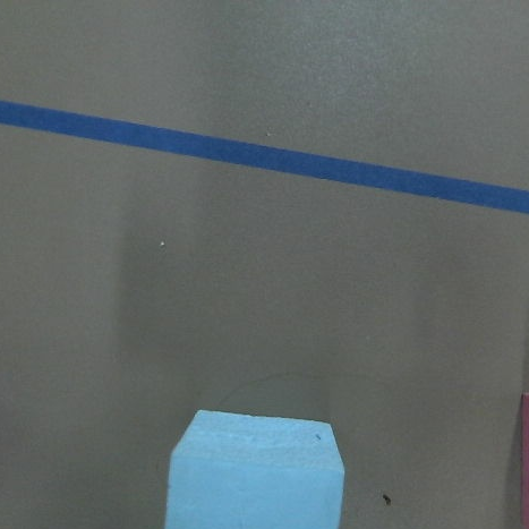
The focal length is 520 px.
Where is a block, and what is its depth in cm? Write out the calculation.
Location: (255, 480)
Edge pixels: (169, 475), (342, 490)
Apparent size = sqrt((342 - 169)^2 + (490 - 475)^2) = 174 px
Real size ≈ 5.7 cm
Distance from the camera = focal length * real size / apparent size = 520 * 5.7 / 174 = 17.0 cm
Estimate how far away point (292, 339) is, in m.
0.232
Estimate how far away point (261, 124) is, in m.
0.232
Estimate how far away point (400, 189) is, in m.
0.233
